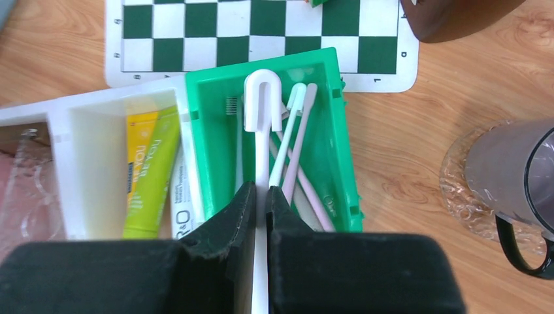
the green tube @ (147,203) lateral offset relative to the gripper: left by 0.11 m
the white toothbrush @ (294,104) forward distance from tips along the approach axis: 0.12 m
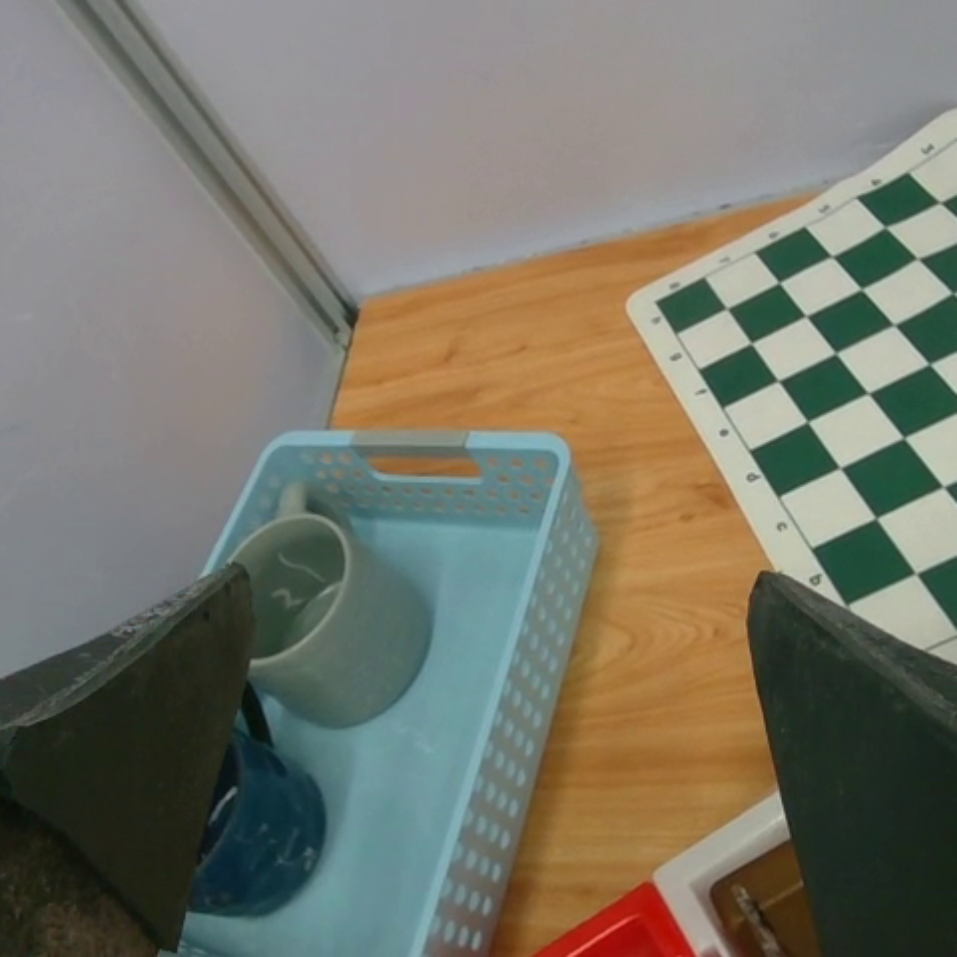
the dark blue mug lateral offset relative to the gripper: left by 0.12 m
the light blue tray @ (427,772) forward distance from tips along the approach axis: 0.09 m
